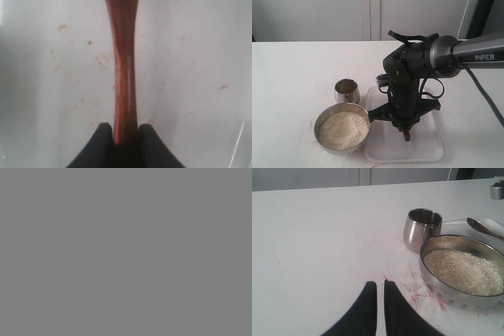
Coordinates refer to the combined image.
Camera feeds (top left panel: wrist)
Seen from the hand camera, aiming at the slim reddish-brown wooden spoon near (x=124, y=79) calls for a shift up.
